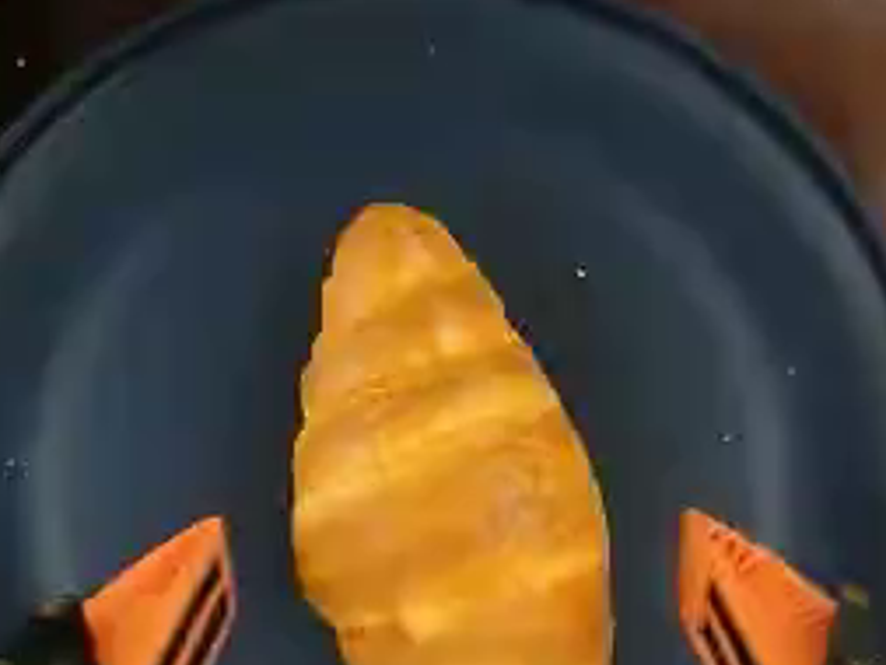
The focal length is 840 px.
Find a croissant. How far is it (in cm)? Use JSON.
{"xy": [446, 495], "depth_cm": 16.6}
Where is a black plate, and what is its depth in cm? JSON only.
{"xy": [106, 323], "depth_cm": 20.9}
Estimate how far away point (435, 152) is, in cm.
21.1
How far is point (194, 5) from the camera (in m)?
0.201
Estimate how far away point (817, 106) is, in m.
0.216
